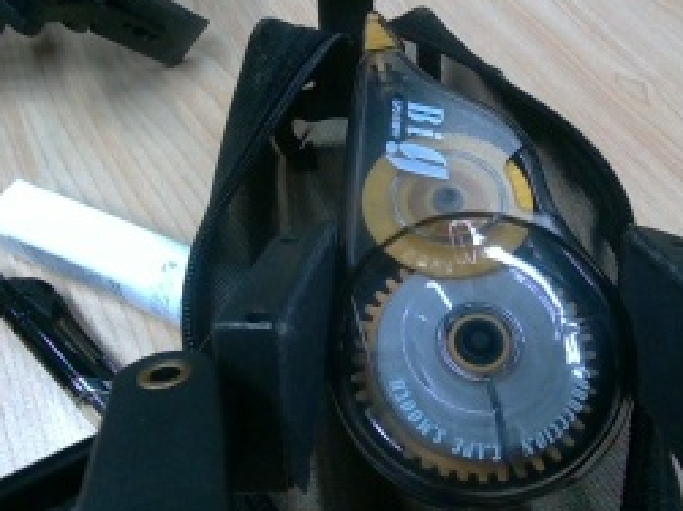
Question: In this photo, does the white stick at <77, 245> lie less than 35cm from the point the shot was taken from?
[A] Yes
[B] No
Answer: A

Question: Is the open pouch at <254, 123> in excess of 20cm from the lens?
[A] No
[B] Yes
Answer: A

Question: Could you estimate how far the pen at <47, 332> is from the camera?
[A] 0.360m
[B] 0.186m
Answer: B

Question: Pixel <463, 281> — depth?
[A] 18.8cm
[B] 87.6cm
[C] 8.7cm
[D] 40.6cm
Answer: C

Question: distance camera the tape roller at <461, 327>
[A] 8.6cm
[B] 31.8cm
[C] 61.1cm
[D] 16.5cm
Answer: A

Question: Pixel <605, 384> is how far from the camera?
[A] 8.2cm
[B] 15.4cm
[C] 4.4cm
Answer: A

